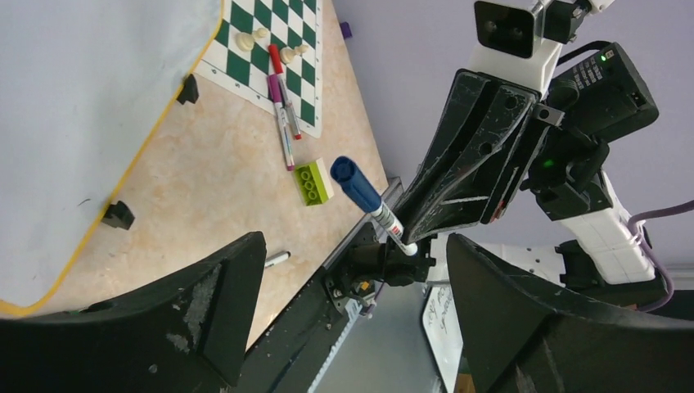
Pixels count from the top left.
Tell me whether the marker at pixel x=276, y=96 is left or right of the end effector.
Left

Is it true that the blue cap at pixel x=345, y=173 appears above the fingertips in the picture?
Yes

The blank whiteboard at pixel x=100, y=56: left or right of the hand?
Left

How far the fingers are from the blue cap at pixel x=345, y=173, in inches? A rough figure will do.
Approx. 1 inch

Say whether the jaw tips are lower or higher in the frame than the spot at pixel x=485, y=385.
Higher

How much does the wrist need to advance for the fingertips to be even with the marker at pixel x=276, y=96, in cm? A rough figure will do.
Approx. 36 centimetres

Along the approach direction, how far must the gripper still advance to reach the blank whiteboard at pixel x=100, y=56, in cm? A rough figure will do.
Approx. 13 centimetres

